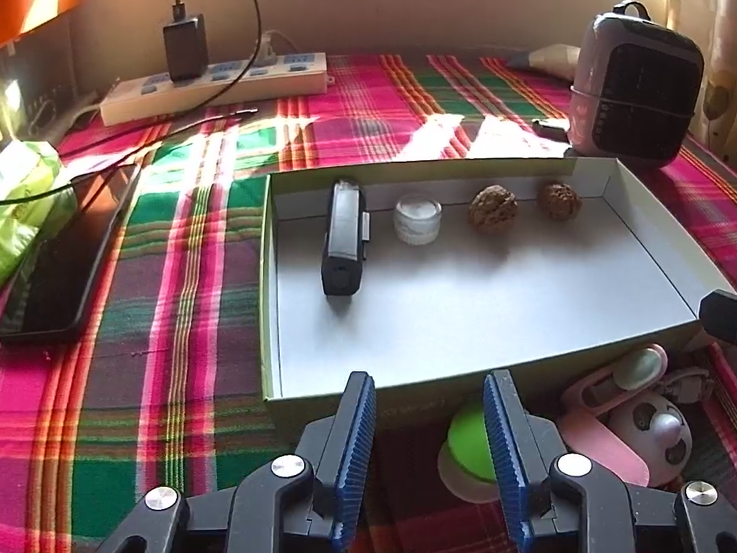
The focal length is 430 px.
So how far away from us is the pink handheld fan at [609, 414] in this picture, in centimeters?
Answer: 16.2 cm
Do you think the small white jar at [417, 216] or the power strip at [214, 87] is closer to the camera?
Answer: The small white jar
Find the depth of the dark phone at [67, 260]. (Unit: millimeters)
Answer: 201 mm
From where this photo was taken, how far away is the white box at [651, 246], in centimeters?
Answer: 26.1 cm
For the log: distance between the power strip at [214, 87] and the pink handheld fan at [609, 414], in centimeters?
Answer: 42.3 cm
